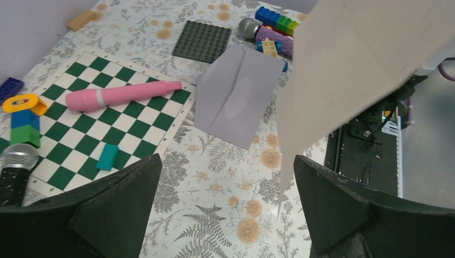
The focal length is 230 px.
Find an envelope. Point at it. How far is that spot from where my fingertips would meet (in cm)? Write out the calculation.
Where the fingertips would meet: pixel (225, 160), depth ~ 14.9 cm
Envelope: pixel (237, 83), depth ~ 51.1 cm
Forward = object depth - fingertip depth = 51.1 - 14.9 = 36.2 cm
Right of the fingertips ~ 2.3 cm
Down from the fingertips ~ -12.6 cm
Total distance = sqrt(forward**2 + right**2 + down**2) = sqrt(36.2**2 + 2.3**2 + (-12.6)**2) = 38.4 cm
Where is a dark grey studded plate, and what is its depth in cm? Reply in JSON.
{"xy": [203, 40], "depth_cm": 60.6}
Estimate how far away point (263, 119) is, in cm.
51.8
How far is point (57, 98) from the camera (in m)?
0.506
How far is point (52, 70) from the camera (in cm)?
54.1
